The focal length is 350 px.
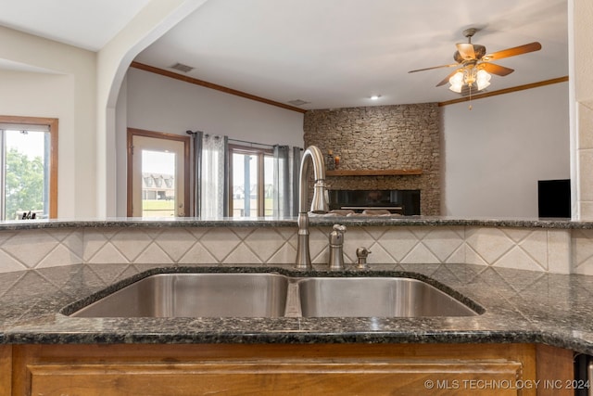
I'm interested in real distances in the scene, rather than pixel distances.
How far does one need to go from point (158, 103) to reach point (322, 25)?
7.91ft

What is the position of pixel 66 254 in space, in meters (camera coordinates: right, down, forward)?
(-0.88, 0.22, 1.33)

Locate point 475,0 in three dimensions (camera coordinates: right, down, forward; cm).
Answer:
(151, -166, 292)

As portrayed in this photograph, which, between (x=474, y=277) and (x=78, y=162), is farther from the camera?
(x=78, y=162)

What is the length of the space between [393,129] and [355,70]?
2084 millimetres

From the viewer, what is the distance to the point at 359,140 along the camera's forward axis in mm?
6535

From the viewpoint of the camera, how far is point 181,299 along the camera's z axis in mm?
1253

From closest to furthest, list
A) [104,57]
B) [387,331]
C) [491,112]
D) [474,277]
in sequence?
[387,331] < [474,277] < [104,57] < [491,112]

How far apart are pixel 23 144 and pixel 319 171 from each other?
4.14 metres

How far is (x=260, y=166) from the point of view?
5.97 m

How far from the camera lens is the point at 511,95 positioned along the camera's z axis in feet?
17.9

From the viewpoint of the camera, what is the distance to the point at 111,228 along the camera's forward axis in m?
1.37

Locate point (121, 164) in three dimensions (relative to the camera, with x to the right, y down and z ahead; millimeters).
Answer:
(-2061, -394, 4102)

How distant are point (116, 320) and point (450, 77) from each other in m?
3.74

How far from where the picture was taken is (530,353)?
0.69 metres

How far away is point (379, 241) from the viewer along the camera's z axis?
1380 millimetres

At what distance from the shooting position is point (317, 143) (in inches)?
263

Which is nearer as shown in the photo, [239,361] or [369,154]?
[239,361]

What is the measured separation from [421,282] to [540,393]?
0.51m

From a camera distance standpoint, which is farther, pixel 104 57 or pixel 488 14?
pixel 104 57

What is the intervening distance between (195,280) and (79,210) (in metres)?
3.25

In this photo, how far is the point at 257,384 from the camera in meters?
0.69

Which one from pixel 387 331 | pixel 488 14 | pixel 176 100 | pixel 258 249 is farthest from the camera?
pixel 176 100
